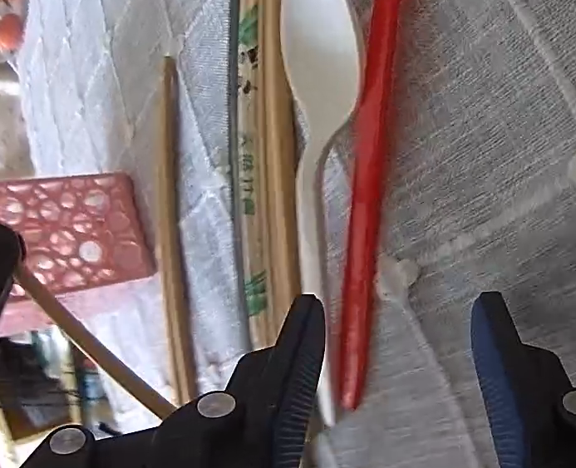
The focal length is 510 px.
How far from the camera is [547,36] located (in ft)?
0.322

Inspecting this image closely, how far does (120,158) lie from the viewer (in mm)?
307

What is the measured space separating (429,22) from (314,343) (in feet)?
0.283

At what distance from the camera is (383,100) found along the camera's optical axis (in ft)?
0.434

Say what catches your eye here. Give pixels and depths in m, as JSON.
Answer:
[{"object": "red spoon", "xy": [390, 57], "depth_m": 0.128}]

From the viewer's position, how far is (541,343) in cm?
11.3

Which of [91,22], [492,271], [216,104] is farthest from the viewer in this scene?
[91,22]

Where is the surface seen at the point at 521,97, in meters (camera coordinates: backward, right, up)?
(-0.107, 0.054, 0.031)

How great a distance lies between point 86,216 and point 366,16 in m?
0.203

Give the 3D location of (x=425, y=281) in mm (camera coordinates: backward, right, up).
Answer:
(-140, 38, -14)

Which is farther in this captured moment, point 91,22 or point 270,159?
point 91,22

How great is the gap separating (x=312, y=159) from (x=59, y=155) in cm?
33.8

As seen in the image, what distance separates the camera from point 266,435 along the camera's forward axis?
8.2cm

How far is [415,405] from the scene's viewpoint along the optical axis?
0.498 ft

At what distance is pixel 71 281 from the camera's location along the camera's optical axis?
10.14 inches

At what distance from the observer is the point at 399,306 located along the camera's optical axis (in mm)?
150

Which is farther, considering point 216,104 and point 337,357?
point 216,104

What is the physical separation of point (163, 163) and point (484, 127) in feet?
0.562
